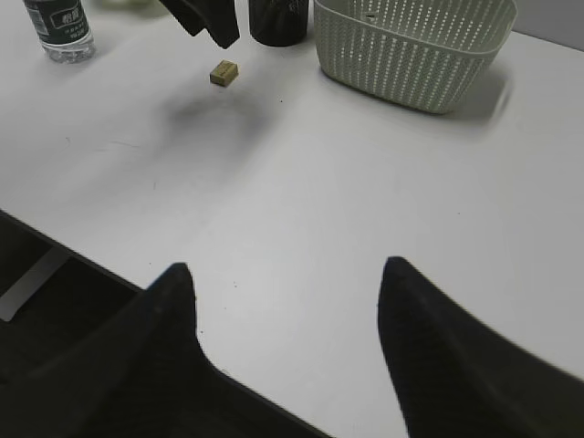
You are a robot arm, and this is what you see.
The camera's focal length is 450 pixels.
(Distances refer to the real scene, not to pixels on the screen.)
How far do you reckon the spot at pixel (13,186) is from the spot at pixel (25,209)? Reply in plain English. Estimated: 3.3 centimetres.
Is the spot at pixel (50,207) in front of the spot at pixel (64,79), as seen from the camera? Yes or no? yes
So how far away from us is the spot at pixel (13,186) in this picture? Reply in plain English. 43.0 centimetres, roughly.
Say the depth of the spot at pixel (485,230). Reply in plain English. The spot at pixel (485,230) sits about 41.3 centimetres away.
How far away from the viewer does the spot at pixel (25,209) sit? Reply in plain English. The camera is 41.5 centimetres from the spot at pixel (25,209).
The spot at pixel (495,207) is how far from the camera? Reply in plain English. 42.9 centimetres, roughly.
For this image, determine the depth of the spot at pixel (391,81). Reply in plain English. 49.2 centimetres or so.
